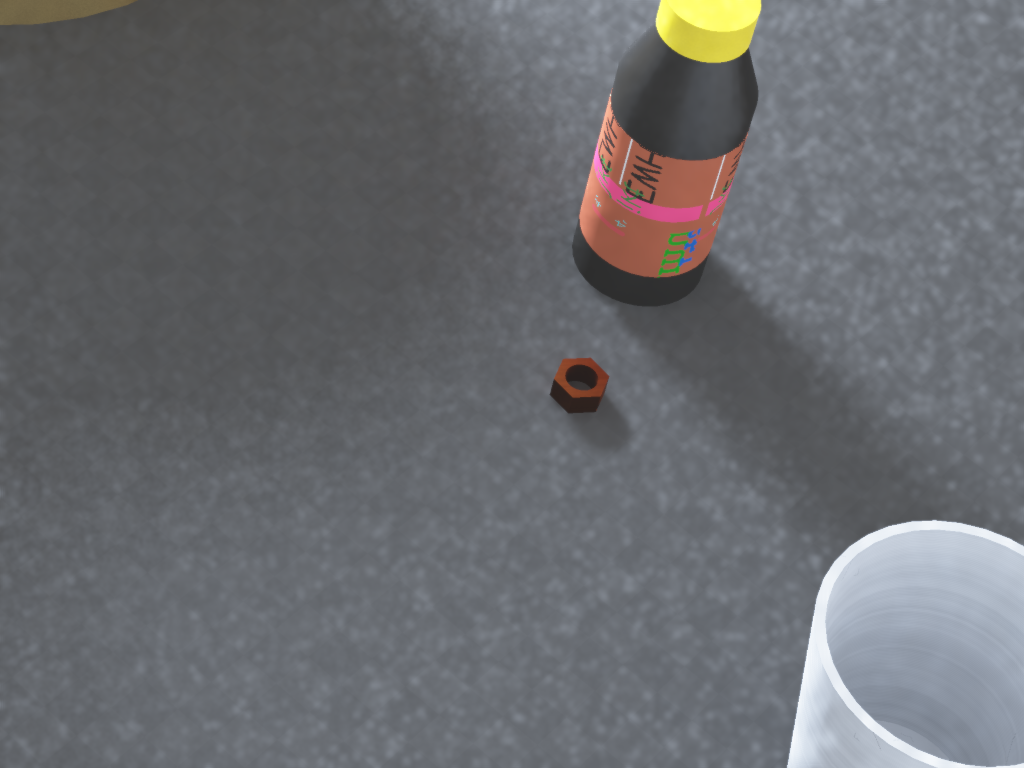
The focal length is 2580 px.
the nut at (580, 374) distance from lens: 83.8 centimeters
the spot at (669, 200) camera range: 82.6 centimeters
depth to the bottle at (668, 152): 81.0 centimeters
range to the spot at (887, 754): 67.3 centimeters
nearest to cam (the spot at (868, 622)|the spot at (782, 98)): The spot at (868, 622)
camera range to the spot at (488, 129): 90.7 centimeters
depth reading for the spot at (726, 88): 79.8 centimeters
